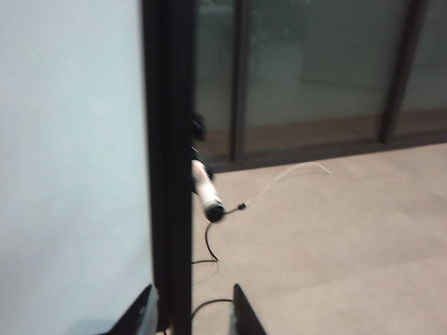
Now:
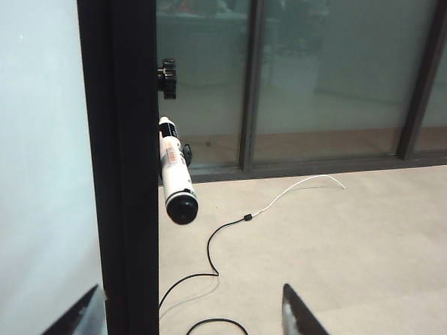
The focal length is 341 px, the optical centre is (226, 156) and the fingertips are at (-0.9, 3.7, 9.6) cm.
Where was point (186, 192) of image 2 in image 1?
[216, 202]
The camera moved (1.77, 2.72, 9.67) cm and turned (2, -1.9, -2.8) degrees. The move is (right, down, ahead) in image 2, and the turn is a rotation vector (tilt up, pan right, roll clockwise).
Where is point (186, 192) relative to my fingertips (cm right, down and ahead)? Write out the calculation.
In image 1: (216, 202)
Lens distortion: small
Without the rotation = (216, 202) rotated by (-2, 1.9, 2.8) degrees = (225, 214)
Disparity in x = 225 - 186 = 39 px
Pixels from centre = 225 - 226 = -1 px
Depth = (focal length × move right - pixels from centre × move ahead) / disparity = (341 × 1.77 - (-1) × 9.67) / 39 = (603.57 - (-9.67)) / 39 = 613.24 / 39 = 15.7 cm
Right of the camera = (x - centre x) × depth / focal length = (186 - 226) × 15.7 / 341 = -1.8 cm
Down from the camera = (y - centre y) × depth / focal length = (192 - 156) × 15.7 / 341 = 1.7 cm
From the fingertips = (right, down, depth) - fingertips = (-1.8, 1.7, 15.7) - (-0.9, 3.7, 9.6) = (-0.9, -2.0, 6.1) cm
Between the fingers? no
